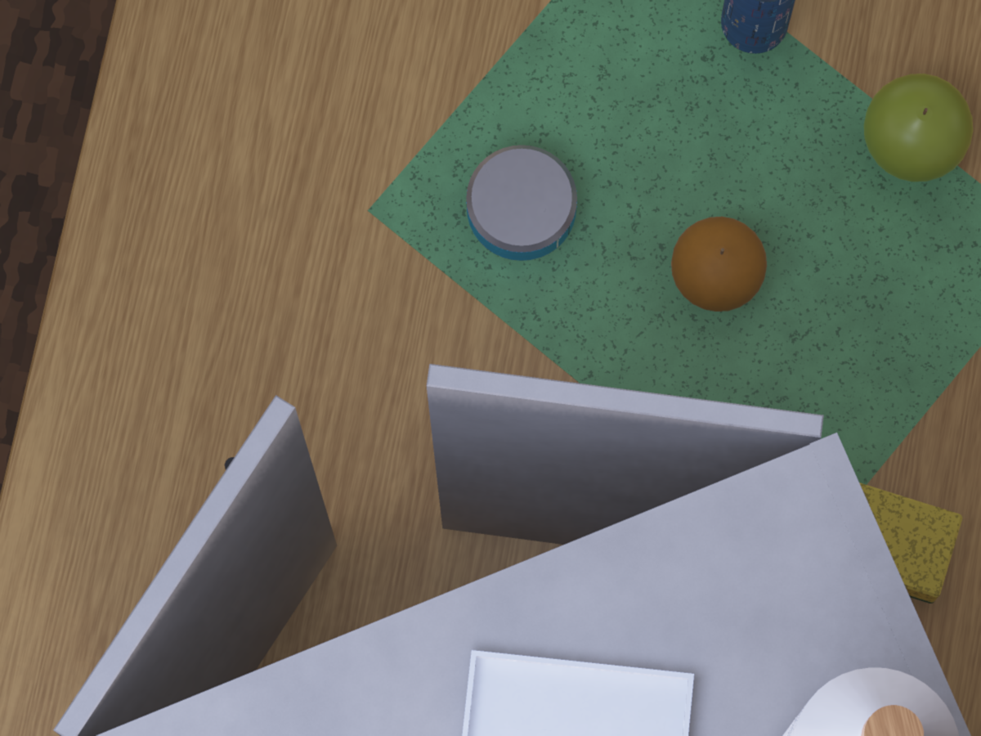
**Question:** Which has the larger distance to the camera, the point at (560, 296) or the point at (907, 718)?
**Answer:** the point at (560, 296)

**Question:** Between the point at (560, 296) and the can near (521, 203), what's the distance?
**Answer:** approx. 8 cm

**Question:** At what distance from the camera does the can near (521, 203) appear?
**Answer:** approx. 255 cm

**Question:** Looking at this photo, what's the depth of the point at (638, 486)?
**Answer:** approx. 226 cm

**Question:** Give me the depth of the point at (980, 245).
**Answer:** approx. 258 cm

